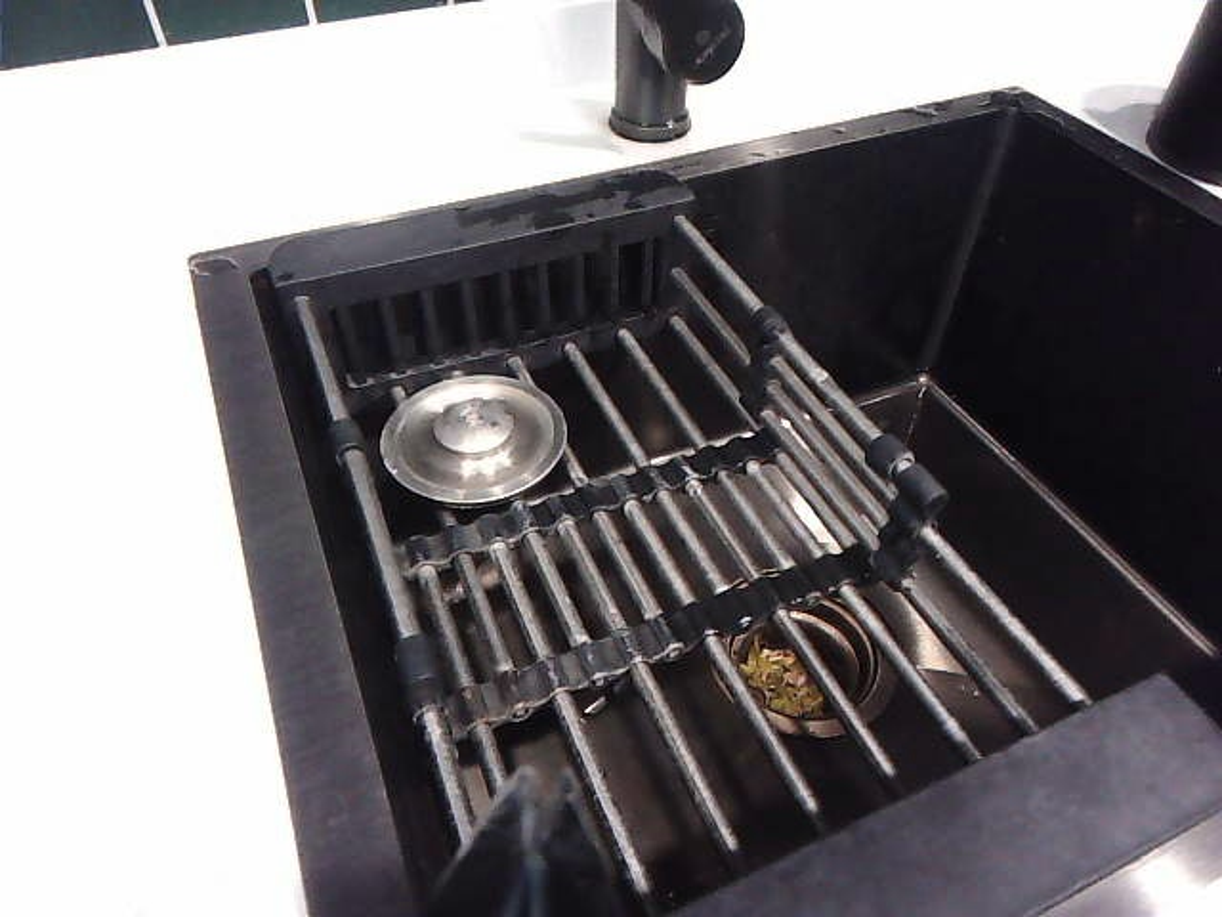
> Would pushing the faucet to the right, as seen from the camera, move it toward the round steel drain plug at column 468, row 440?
No.
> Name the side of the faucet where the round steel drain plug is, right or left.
Left.
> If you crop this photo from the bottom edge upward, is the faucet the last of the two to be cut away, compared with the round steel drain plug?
Yes.
